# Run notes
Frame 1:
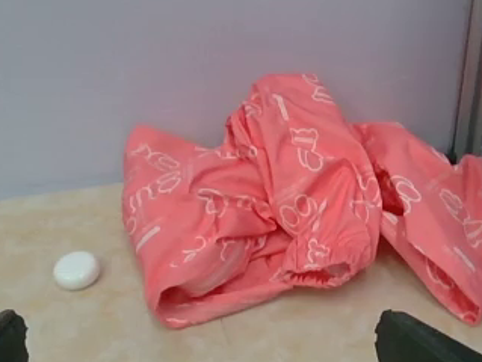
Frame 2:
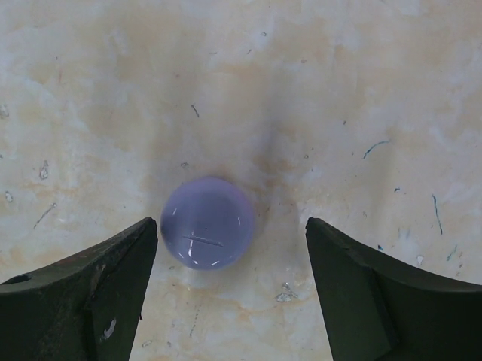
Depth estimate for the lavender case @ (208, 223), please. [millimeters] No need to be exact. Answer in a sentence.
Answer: The camera depth at the lavender case @ (208, 223) is 147 mm.
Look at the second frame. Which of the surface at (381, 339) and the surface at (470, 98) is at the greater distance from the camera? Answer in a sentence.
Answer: Of the surface at (381, 339) and the surface at (470, 98), the one farther from the camera is the surface at (470, 98).
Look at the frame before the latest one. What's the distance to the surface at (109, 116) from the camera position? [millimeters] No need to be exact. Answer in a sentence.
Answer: The surface at (109, 116) is at a depth of 737 mm.
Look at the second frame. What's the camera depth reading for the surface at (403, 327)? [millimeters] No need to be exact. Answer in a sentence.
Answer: The camera sees the surface at (403, 327) at a depth of 64 mm.
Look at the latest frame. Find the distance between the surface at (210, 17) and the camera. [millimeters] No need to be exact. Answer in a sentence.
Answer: The photo places the surface at (210, 17) at a depth of 158 mm.
